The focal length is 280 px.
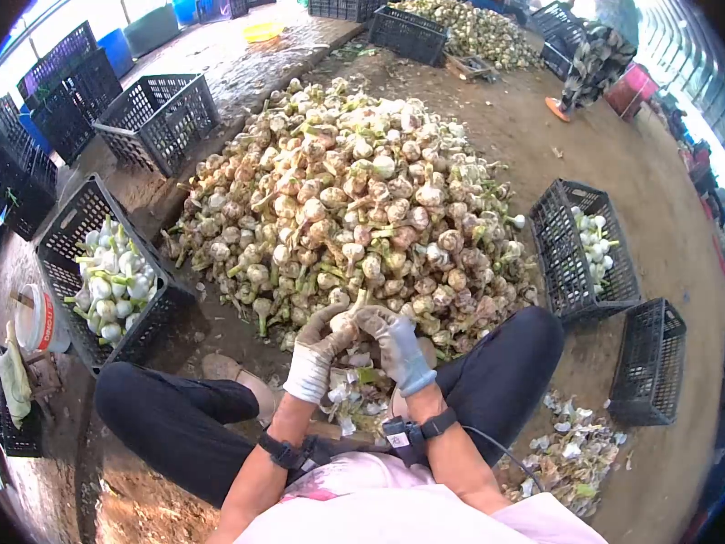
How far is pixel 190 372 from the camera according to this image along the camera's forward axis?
549mm

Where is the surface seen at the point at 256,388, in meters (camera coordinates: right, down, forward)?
(-0.243, 0.267, 0.568)

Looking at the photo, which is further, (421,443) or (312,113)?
(312,113)

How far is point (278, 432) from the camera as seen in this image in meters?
0.30

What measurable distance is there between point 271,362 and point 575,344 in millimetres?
896

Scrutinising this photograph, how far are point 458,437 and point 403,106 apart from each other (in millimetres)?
877

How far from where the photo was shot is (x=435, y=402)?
1.109ft

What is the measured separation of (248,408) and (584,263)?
0.89 metres

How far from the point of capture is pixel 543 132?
1.10 meters

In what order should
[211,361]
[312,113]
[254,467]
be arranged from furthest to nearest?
[312,113], [211,361], [254,467]

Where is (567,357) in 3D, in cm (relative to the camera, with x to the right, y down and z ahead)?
(63.2, 26.2, 65.7)

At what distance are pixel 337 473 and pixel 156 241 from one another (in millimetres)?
764

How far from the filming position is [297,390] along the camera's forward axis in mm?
331

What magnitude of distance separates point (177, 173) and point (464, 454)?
99.7cm

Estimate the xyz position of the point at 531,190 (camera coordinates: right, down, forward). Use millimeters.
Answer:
(706, -341, 974)

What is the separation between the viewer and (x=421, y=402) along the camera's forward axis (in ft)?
1.13

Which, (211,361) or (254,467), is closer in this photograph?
(254,467)

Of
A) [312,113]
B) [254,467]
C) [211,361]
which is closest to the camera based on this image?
[254,467]

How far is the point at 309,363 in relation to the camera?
0.35 m

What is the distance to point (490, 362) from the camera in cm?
36.2

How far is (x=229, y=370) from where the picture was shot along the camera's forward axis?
56.8cm

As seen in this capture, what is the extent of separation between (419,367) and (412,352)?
0.076ft
